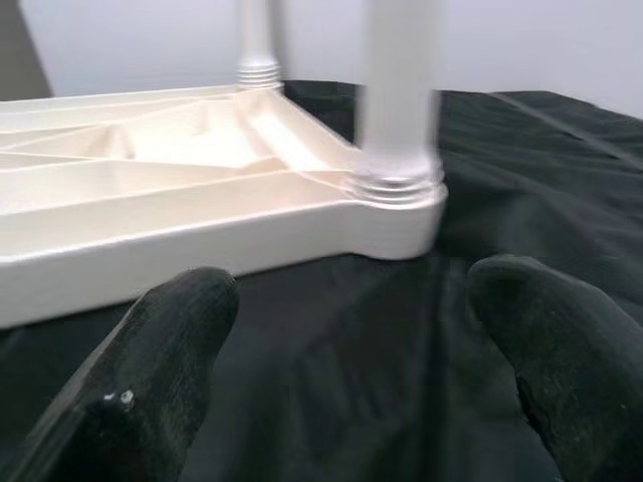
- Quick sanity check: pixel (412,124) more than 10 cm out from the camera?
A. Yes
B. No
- A. Yes
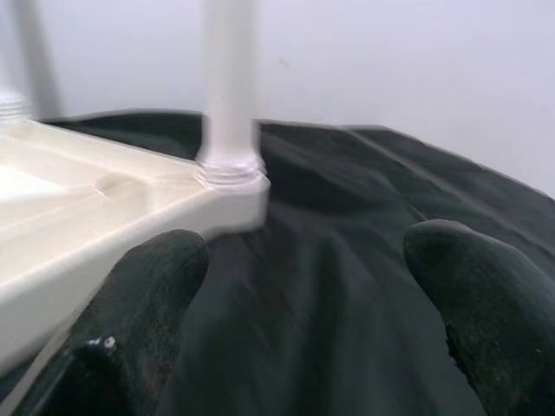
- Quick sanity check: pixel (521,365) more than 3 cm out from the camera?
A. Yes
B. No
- A. Yes
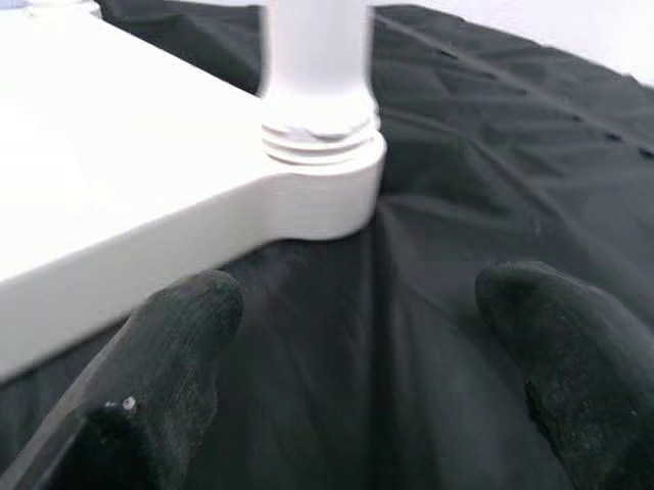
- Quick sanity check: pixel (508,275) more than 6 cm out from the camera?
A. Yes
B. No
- A. Yes
